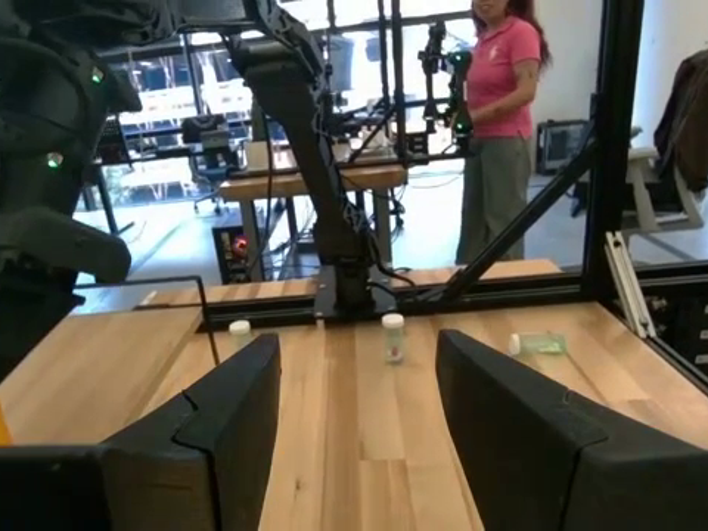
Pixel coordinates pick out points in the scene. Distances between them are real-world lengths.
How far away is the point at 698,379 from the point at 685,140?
1973 millimetres

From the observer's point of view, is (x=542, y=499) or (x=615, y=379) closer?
(x=542, y=499)

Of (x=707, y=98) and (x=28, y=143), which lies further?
(x=707, y=98)

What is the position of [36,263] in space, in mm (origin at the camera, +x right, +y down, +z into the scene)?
(-149, -1, 210)

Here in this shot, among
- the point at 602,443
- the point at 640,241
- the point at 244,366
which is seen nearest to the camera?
the point at 602,443

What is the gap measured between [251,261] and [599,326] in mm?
1603

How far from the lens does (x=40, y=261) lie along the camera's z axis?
211mm

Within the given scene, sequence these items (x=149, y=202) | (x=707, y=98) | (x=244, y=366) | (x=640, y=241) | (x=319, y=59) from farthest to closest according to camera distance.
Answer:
(x=149, y=202), (x=640, y=241), (x=707, y=98), (x=319, y=59), (x=244, y=366)

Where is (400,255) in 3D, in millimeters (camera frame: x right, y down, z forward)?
(288, -60, 3116)

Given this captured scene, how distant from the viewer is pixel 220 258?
262.9 centimetres

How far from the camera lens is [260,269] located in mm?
2086

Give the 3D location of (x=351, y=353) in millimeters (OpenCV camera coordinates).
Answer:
(-5, 120, 655)

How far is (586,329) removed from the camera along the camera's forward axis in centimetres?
67.5

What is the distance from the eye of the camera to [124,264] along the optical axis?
0.220m

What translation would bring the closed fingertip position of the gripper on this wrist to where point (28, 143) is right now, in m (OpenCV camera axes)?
(-0.171, -0.084, 0.126)

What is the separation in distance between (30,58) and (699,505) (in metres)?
0.306

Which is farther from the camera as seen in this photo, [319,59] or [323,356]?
[323,356]

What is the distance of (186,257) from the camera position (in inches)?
134.56

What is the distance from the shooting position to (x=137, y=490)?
0.039 m

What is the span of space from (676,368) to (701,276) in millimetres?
249

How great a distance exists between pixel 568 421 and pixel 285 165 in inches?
82.91

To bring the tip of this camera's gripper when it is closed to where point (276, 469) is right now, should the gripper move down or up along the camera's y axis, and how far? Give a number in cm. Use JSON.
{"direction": "down", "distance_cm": 18.1}

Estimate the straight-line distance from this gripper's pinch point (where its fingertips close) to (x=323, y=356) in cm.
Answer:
55.3

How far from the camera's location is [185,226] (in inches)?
162.34

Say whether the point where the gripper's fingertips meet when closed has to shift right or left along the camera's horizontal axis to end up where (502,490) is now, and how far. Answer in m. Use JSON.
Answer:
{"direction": "right", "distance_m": 0.023}

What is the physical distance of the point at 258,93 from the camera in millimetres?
525

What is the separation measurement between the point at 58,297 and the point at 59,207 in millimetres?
55
